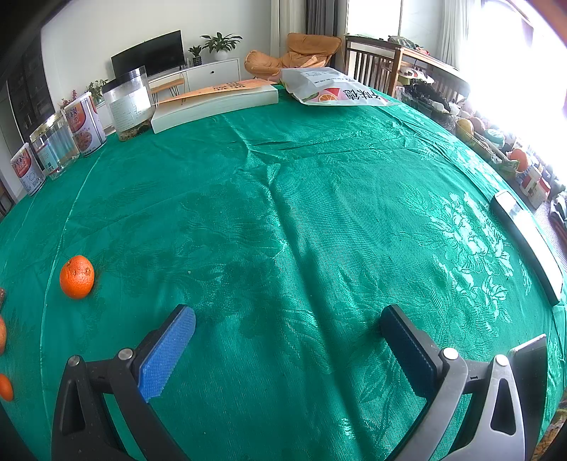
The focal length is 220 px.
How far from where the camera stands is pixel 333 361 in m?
0.097

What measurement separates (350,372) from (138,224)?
0.604 ft

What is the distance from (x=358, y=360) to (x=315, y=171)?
0.152 meters

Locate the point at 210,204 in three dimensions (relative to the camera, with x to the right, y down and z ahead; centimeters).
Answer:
(-5.9, -3.0, 16.1)

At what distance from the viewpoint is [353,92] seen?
262mm

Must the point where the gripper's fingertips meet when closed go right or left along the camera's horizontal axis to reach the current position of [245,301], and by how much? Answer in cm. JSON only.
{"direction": "left", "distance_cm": 2.4}

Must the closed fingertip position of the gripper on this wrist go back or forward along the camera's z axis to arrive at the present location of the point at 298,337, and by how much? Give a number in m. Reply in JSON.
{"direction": "back", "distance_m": 0.025}

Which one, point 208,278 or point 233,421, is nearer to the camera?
point 233,421

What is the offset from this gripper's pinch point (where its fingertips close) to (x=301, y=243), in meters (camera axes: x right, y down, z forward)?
(0.008, -0.037, 0.010)

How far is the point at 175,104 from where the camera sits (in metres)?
0.264

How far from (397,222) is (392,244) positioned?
0.90 inches

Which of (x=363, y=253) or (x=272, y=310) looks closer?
(x=272, y=310)

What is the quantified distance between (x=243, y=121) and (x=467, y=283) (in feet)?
0.993

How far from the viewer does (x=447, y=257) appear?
13.1 cm

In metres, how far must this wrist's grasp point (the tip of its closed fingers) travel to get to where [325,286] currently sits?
0.025

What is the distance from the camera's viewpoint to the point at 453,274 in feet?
0.403

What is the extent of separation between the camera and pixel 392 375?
9.0cm

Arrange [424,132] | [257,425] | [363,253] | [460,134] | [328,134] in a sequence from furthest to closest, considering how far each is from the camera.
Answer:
[460,134] > [424,132] > [328,134] > [363,253] > [257,425]

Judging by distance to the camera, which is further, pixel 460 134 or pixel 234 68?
pixel 234 68

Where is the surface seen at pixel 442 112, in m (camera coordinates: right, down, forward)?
(0.434, -0.365, 0.409)

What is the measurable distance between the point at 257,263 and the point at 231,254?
0.018 m

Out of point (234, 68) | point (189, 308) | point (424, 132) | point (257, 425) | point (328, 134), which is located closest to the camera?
point (257, 425)

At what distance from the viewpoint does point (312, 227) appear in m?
0.146

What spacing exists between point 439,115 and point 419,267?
0.583m

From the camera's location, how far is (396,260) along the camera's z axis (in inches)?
5.15

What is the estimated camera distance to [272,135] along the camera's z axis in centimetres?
22.6

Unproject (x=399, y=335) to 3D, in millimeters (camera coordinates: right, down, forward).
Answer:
(51, 42, 84)
